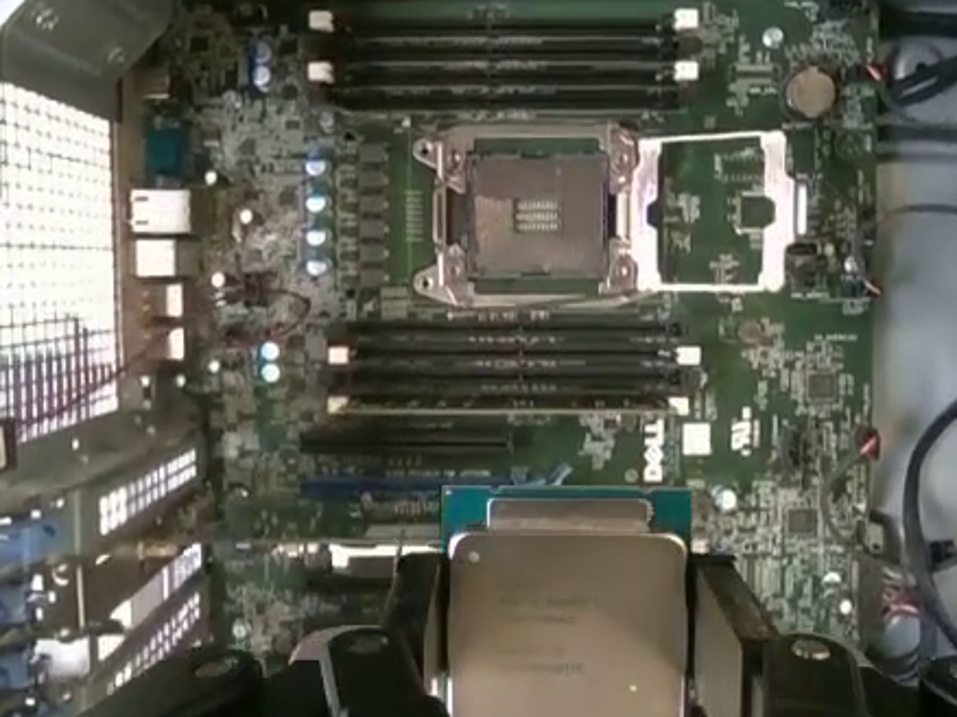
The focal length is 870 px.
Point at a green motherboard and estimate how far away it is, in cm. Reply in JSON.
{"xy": [529, 243], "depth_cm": 36.2}
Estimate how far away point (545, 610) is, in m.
0.15
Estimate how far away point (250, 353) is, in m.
0.37
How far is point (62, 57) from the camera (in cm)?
27.5
